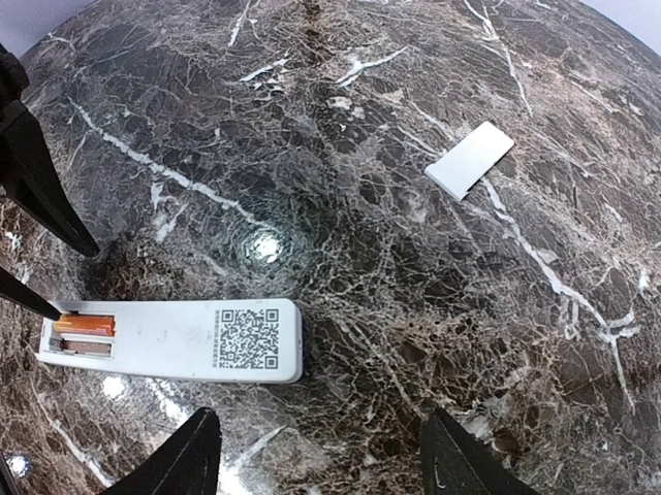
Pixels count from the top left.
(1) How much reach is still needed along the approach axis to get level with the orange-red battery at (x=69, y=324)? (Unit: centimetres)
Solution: 5.8 centimetres
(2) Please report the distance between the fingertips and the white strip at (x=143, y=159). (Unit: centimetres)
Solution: 20.6 centimetres
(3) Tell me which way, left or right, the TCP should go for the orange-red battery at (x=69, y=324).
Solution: Left
